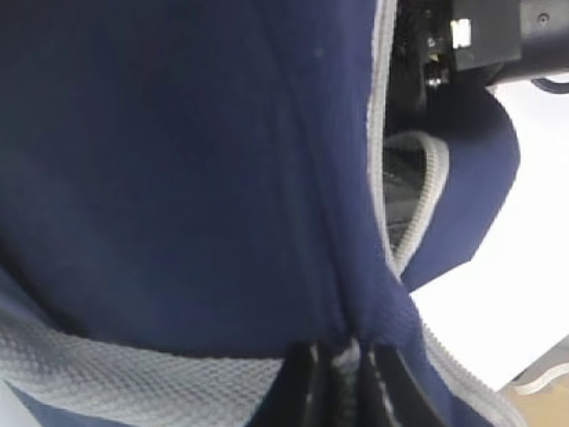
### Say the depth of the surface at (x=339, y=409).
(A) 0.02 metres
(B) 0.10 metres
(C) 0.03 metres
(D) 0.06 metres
B

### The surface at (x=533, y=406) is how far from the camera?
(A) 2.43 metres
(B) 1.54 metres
B

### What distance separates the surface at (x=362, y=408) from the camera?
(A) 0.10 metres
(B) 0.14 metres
A

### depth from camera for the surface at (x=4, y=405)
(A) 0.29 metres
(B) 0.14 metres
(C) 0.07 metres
A

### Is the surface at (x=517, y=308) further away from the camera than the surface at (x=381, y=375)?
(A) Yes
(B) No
A

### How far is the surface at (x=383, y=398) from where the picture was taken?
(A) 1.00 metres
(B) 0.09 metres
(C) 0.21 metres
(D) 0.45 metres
B

